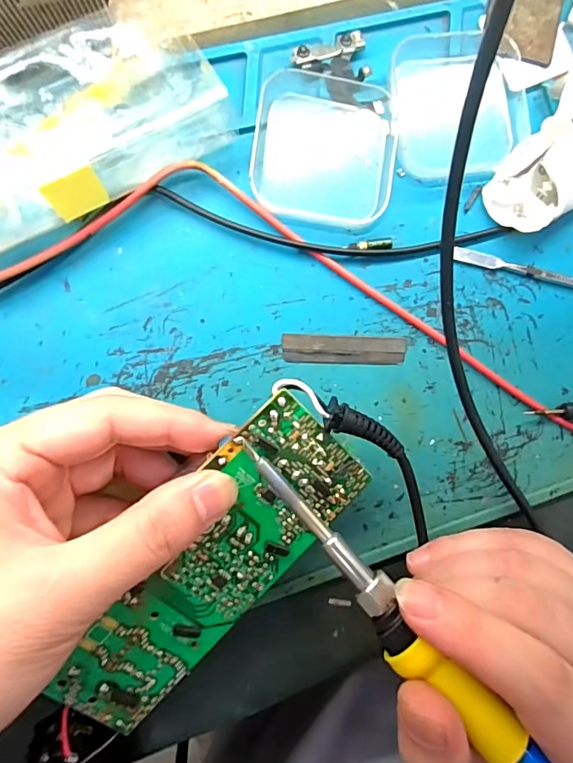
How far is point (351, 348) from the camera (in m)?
0.22
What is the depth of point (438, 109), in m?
0.23
